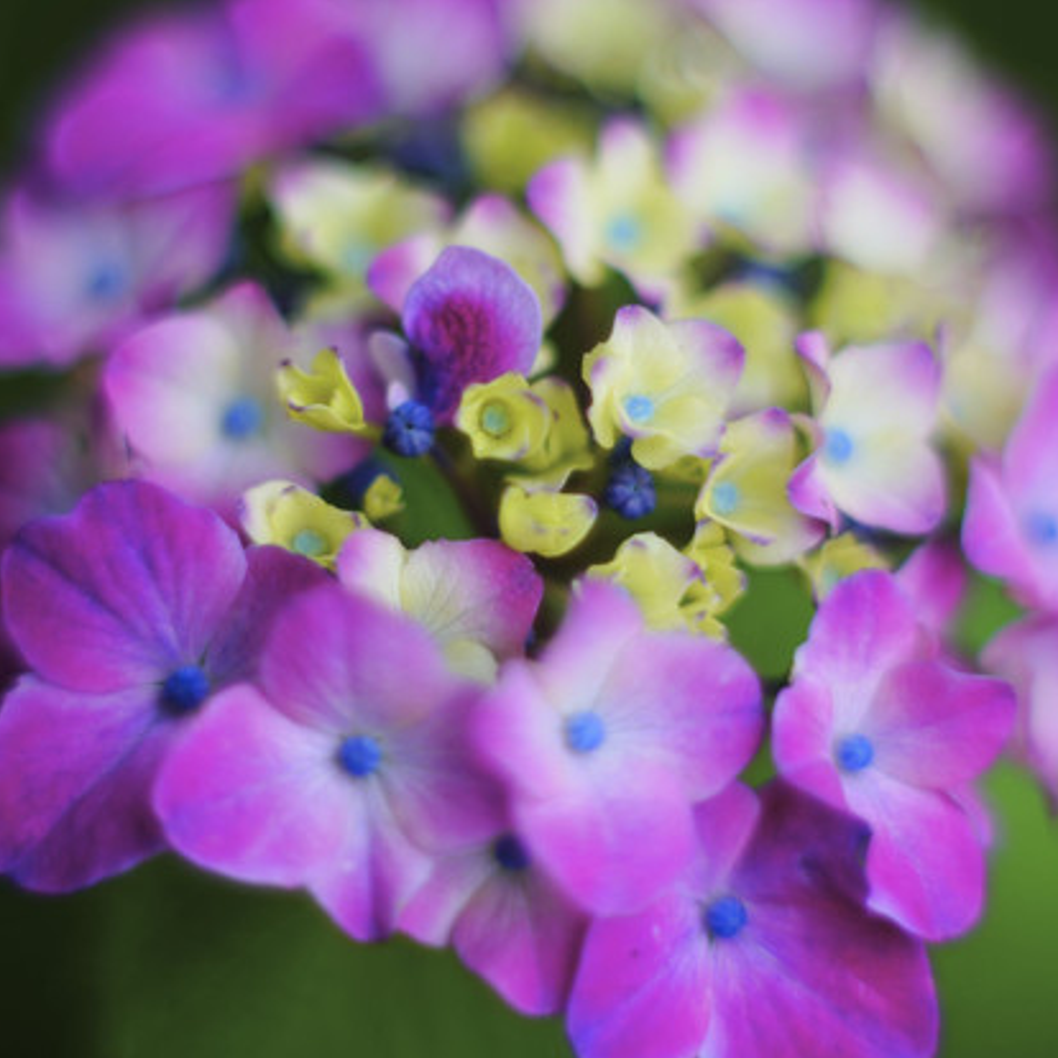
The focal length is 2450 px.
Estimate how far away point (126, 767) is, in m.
0.195
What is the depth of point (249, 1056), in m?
0.216
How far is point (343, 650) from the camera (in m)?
0.186
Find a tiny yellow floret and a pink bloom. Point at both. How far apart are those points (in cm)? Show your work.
Tiny yellow floret: pixel (297, 522), depth ≈ 20.2 cm
Pink bloom: pixel (111, 673), depth ≈ 19.8 cm
Gap across the image ≈ 1.9 cm
Depth gap = 20.2 − 19.8 = 0.4 cm
Total distance = √(gap across the image² + depth gap²) = √(1.9² + 0.4²) = 1.9 cm
